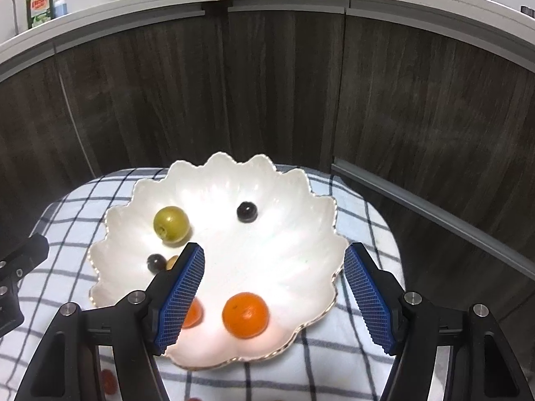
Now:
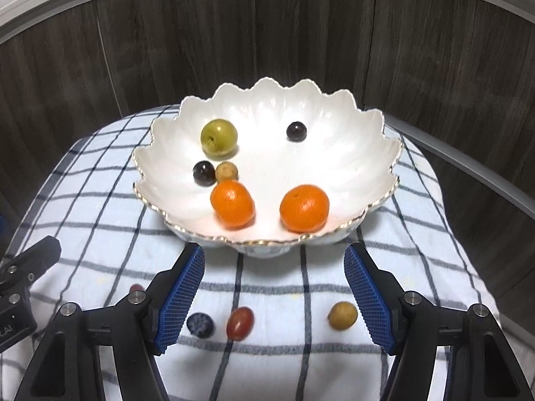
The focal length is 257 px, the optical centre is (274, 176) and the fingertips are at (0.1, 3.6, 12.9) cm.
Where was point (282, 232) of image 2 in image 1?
[226, 333]
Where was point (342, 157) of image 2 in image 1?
[291, 248]
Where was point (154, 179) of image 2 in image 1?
[110, 275]
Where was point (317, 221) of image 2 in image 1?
[257, 329]
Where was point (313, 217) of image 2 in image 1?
[250, 328]
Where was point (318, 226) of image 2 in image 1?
[258, 332]
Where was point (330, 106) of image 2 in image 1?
[281, 191]
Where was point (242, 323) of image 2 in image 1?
out of view
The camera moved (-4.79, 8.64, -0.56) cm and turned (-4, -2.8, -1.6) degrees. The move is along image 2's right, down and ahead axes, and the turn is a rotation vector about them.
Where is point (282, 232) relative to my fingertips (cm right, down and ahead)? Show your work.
In image 1: (226, 333)
Lens distortion: too large to triangulate
Depth by eye: about 23.6 cm
Right of the camera = (x - centre x) * depth / focal length = (282 - 274) * 23.6 / 257 = 0.7 cm
Down from the camera = (y - centre y) * depth / focal length = (232 - 176) * 23.6 / 257 = 5.1 cm
Offset = (right, down, depth) - fingertips = (0.7, 5.1, 23.6) - (0.1, 3.6, 12.9) = (0.6, 1.5, 10.7) cm
Is that point where the fingertips would close? no
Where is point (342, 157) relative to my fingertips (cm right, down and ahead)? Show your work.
In image 1: (291, 248)
Lens distortion: small
Corrected for the turn = (291, 248) rotated by (4, 2.8, 1.6) degrees = (302, 230)
Parallax in y = 230 - 157 = 73 px
Pixels from centre = 230 - 176 = 54 px
Depth = (focal length * move down - pixels from centre * move ahead) / parallax = (257 * 8.64 - 54 * (-0.56)) / 73 = (2220.48 - (-30.24)) / 73 = 2250.72 / 73 = 30.8 cm
Right of the camera: about 8.4 cm
Down from the camera: about -2.3 cm
Offset = (right, down, depth) - fingertips = (8.4, -2.3, 30.8) - (0.1, 3.6, 12.9) = (8.3, -5.9, 17.9) cm
Is that point where the fingertips would close? no
